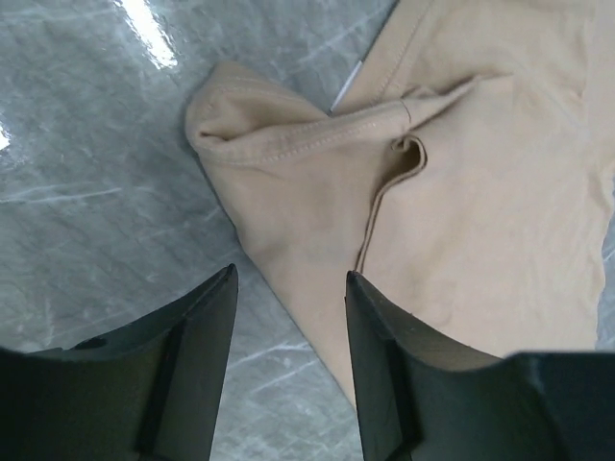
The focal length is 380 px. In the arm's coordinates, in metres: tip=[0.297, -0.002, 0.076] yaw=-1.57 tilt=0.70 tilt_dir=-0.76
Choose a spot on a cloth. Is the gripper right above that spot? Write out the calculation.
Cloth: at (454, 180)
Spot straight below the gripper: (235, 224)
Error right in the picture ≈ 0.160 m
Error up in the picture ≈ 0.007 m
Picture right, in the arm's axes = (cos(yaw), sin(yaw)) = (cos(-1.57), sin(-1.57)) = (0.001, -1.000)
Picture up, in the arm's axes = (-sin(yaw), cos(yaw)) = (1.000, 0.001)
Move = error right × picture right + error up × picture up = 0.160 × (0.001, -1.000) + 0.007 × (1.000, 0.001) = (0.007, -0.160) m
New position = tip + move = (0.297, -0.002) + (0.007, -0.160) = (0.304, -0.162) m
Length of the move = √(0.007² + (-0.160)²) = 0.160 m
Lined up (within 0.02 m)? 0.160 ≥ 0.02, so no
